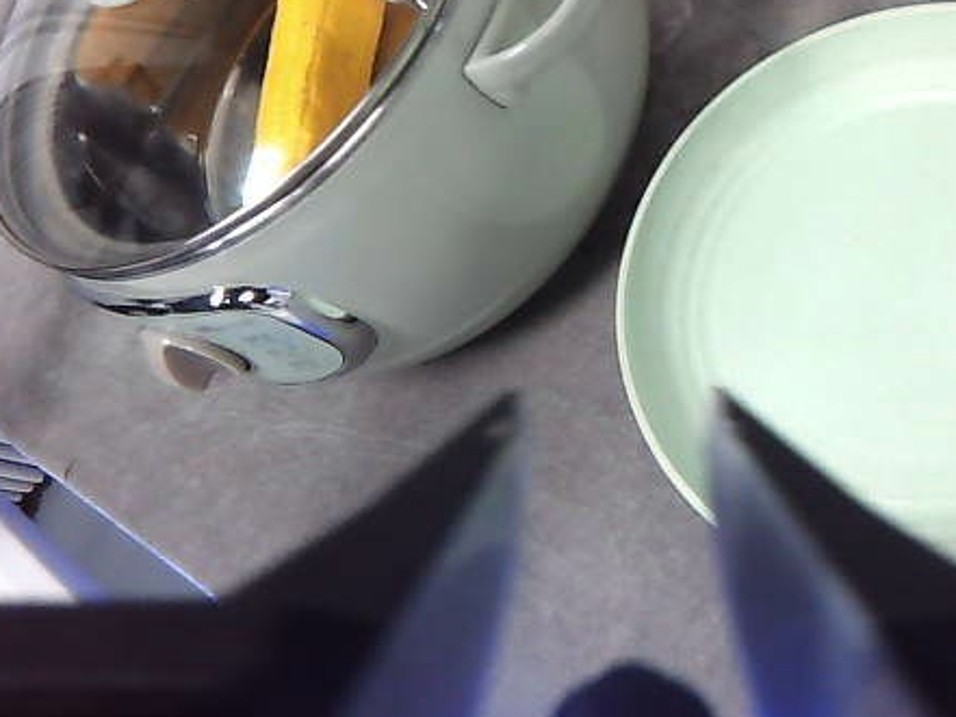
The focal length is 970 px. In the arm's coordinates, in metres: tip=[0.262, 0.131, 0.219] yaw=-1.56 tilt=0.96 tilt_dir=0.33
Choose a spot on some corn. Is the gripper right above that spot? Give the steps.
Corn: at (328, 22)
Where the gripper would land: (890, 623)
Error right in the picture ~ -0.186 m
Error up in the picture ~ 0.232 m
Picture right, in the arm's axes = (cos(yaw), sin(yaw)) = (cos(-1.56), sin(-1.56)) = (0.011, -1.000)
Picture up, in the arm's axes = (-sin(yaw), cos(yaw)) = (1.000, 0.011)
Move = error right * picture right + error up * picture up = -0.186 * (0.011, -1.000) + 0.232 * (1.000, 0.011) = (0.230, 0.189) m
Target = tip + move = (0.262, 0.131) + (0.230, 0.189) = (0.492, 0.320) m
Length of the move = sqrt(0.230**2 + 0.189**2) = 0.298 m
Lined up (within 0.02 m)? 0.298 >= 0.02, so no
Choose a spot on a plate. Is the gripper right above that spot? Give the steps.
Plate: at (954, 239)
Where the gripper would land: (890, 623)
Error right in the picture ~ 0.040 m
Error up in the picture ~ 0.119 m
Picture right, in the arm's axes = (cos(yaw), sin(yaw)) = (cos(-1.56), sin(-1.56)) = (0.011, -1.000)
Picture up, in the arm's axes = (-sin(yaw), cos(yaw)) = (1.000, 0.011)
Move = error right * picture right + error up * picture up = 0.040 * (0.011, -1.000) + 0.119 * (1.000, 0.011) = (0.119, -0.039) m
Target = tip + move = (0.262, 0.131) + (0.119, -0.039) = (0.381, 0.092) m
Length of the move = sqrt(0.119**2 + (-0.039)**2) = 0.125 m
Lined up (within 0.02 m)? 0.125 >= 0.02, so no
